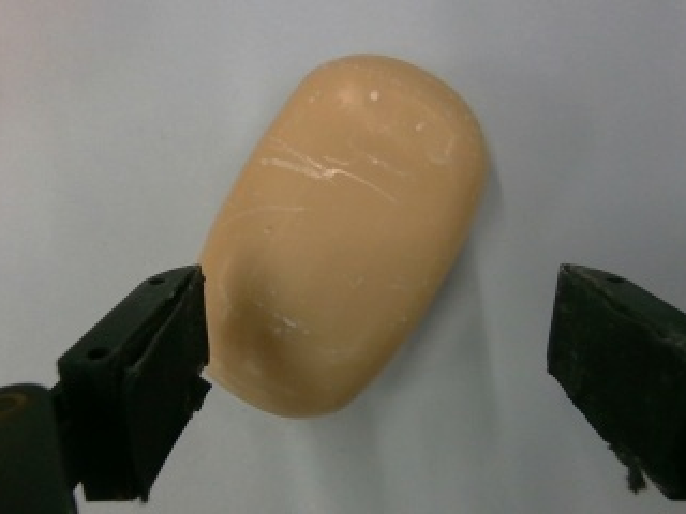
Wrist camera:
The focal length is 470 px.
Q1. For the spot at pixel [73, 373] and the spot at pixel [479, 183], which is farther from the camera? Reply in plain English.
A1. In this photo, of the spot at pixel [73, 373] and the spot at pixel [479, 183], the more distant one is the spot at pixel [479, 183].

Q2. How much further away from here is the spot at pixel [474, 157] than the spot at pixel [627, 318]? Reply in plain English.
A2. The extra depth of the spot at pixel [474, 157] over the spot at pixel [627, 318] is 41 mm.

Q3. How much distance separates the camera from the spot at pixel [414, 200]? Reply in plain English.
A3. Relative to the camera, the spot at pixel [414, 200] sits at a depth of 113 mm.

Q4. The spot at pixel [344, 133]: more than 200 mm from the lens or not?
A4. no

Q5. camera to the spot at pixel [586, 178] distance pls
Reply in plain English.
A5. From the viewpoint of this photo, the spot at pixel [586, 178] is 131 mm away.

